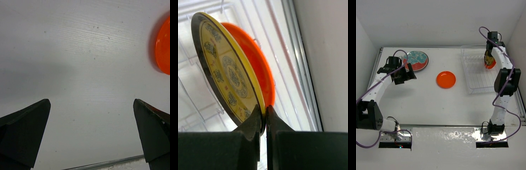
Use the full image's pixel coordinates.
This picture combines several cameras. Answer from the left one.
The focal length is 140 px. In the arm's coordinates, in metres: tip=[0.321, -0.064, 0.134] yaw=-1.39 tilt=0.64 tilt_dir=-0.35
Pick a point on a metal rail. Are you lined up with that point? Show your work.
Metal rail: at (106, 163)
Spot straight below the gripper: (68, 74)
Gap right in the image ≈ 0.088 m
Gap up in the image ≈ -0.276 m
Image right, in the arm's axes = (cos(yaw), sin(yaw)) = (cos(-1.39), sin(-1.39)) = (0.180, -0.984)
Image up, in the arm's axes = (-sin(yaw), cos(yaw)) = (0.984, 0.180)
Move = gap right × image right + gap up × image up = 0.088 × (0.180, -0.984) + (-0.276) × (0.984, 0.180) = (-0.256, -0.136) m
Target = tip + move = (0.321, -0.064) + (-0.256, -0.136) = (0.065, -0.200) m
Length of the move = √((-0.256)² + (-0.136)²) = 0.290 m
Lined up (within 0.02 m)? 0.290 ≥ 0.02, so no
